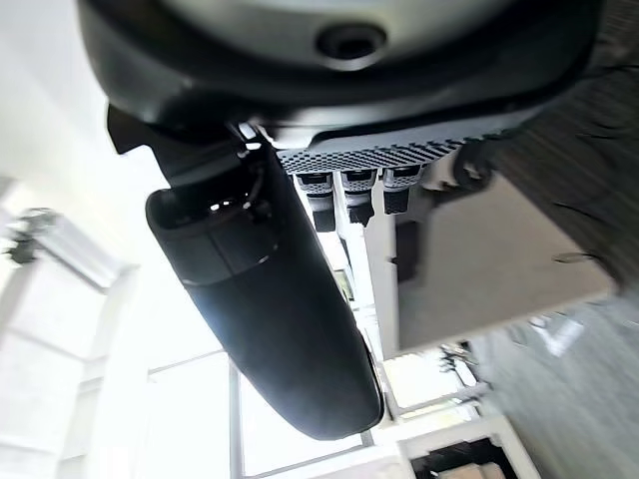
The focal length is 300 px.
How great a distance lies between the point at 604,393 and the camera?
1.045 m

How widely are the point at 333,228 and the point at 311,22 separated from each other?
0.474 feet

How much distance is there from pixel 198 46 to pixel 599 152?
3.647ft

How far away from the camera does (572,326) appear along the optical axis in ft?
3.647

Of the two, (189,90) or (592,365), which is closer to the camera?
(189,90)

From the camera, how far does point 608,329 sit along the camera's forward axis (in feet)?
3.129

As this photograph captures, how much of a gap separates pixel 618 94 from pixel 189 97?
3.463 ft

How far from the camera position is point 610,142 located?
767 millimetres

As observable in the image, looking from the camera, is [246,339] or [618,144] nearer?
[246,339]

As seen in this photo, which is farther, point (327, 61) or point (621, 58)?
point (621, 58)

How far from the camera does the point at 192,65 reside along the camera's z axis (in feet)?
0.139

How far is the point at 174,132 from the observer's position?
5.3cm

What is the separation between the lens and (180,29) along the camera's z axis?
0.134ft

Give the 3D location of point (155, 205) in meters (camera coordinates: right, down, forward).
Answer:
(-0.031, -0.009, 0.057)

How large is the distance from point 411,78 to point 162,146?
4.3 centimetres

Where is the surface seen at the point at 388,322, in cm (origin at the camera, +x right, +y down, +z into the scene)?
(17.7, 18.3, 76.9)

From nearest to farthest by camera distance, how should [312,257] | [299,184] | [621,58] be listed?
[312,257]
[299,184]
[621,58]

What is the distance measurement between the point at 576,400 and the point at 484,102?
1646 mm

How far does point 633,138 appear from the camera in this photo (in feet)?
2.328

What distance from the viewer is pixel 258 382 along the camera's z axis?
6.7 centimetres

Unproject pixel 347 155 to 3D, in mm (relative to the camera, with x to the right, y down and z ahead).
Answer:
(7, -24, 74)

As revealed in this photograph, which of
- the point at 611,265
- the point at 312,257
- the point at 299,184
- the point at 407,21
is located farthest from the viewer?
the point at 611,265

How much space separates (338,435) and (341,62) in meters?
0.080
